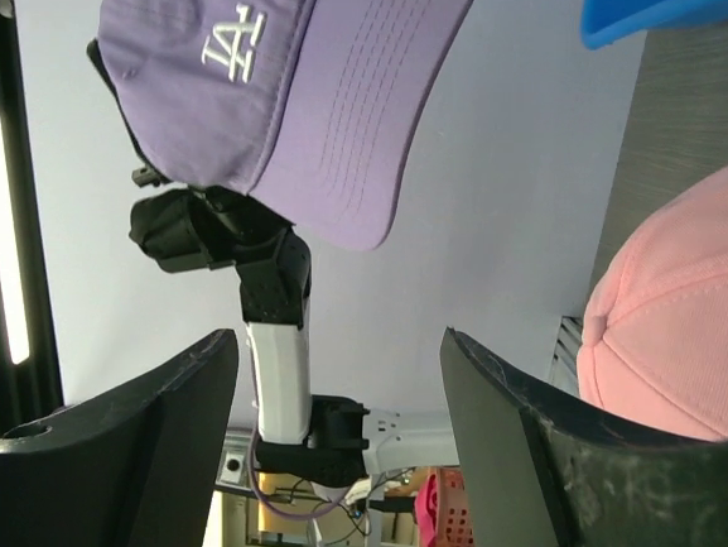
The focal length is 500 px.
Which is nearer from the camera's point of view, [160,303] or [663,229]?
[663,229]

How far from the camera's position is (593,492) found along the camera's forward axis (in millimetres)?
60

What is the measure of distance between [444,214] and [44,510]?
2.595 feet

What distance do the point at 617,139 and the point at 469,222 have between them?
0.813 ft

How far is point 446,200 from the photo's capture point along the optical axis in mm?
810

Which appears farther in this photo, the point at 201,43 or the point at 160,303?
the point at 160,303

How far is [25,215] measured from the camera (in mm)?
2344

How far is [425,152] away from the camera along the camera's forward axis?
78.8 cm

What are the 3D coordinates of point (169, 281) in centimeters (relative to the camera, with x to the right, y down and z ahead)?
(-34.5, 1.4, 86.6)

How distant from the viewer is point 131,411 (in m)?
0.082

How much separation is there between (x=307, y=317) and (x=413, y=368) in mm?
465

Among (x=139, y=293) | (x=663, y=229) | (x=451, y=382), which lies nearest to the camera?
(x=451, y=382)

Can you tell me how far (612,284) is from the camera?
234 millimetres

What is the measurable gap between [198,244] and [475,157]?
51.0 centimetres

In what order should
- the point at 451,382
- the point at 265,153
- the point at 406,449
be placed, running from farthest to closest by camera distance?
the point at 406,449
the point at 265,153
the point at 451,382

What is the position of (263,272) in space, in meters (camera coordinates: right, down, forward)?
(-0.089, -0.001, 0.432)

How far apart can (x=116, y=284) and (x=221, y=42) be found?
756 mm

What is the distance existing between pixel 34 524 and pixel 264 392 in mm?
477

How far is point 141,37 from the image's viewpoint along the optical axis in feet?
0.807

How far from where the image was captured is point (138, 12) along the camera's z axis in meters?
0.241

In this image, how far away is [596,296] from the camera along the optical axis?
248mm

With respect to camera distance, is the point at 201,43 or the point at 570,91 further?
the point at 570,91

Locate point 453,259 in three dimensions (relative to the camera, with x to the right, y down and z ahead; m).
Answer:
(0.150, -0.023, 0.841)
